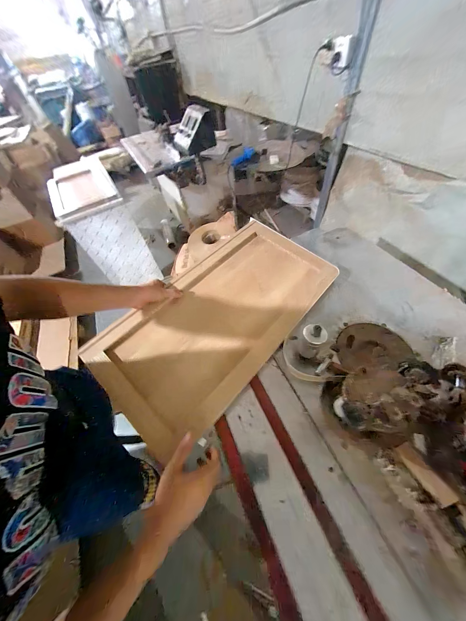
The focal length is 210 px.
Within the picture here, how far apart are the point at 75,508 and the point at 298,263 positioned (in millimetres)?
846

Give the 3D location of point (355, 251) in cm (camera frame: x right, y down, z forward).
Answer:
(48.1, -23.3, 80.9)

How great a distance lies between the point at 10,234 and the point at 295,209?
2.785 meters

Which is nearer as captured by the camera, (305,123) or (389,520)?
(389,520)

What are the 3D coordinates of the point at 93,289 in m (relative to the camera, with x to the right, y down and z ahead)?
(-0.333, -0.050, 0.493)

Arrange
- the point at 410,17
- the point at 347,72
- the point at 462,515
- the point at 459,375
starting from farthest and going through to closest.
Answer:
the point at 347,72 > the point at 410,17 > the point at 459,375 > the point at 462,515

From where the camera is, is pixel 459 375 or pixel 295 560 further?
pixel 459 375

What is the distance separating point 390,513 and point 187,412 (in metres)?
0.435

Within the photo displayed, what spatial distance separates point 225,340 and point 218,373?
0.101 m

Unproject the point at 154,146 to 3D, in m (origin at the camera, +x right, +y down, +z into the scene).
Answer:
(-0.685, -1.430, 1.797)

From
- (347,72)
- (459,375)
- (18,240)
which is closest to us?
(459,375)

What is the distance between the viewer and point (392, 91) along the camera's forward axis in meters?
0.934

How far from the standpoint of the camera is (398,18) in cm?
81.3

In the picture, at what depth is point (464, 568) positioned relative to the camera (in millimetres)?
319

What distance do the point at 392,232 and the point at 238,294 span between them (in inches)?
42.66

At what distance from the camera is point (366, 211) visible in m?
1.212

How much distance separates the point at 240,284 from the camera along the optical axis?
2.294 ft

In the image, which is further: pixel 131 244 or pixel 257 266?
pixel 131 244

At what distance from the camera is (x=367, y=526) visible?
1.234 ft

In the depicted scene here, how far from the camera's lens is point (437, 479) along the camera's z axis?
0.390m

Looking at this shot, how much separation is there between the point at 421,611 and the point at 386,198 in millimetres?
1409

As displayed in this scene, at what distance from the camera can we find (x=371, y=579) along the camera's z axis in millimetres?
330

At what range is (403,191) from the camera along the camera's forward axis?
1012mm
